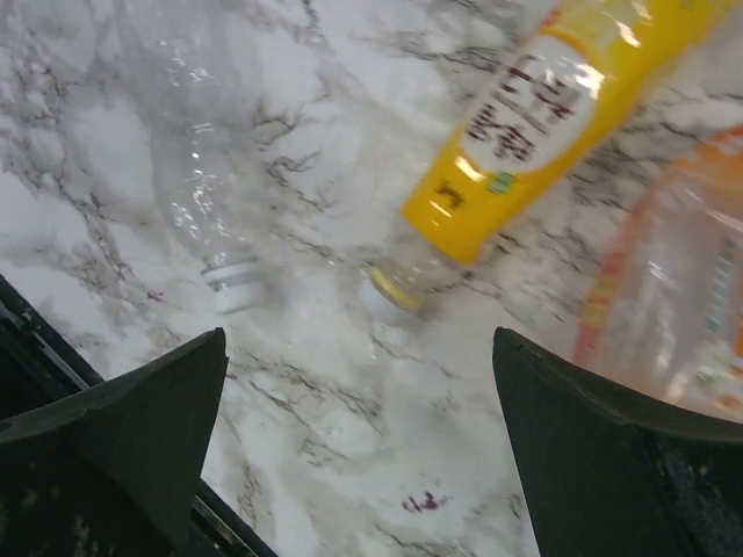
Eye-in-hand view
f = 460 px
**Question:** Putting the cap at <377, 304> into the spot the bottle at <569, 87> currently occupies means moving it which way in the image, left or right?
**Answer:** Right.

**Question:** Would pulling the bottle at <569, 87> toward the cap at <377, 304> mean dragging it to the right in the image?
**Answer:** No.

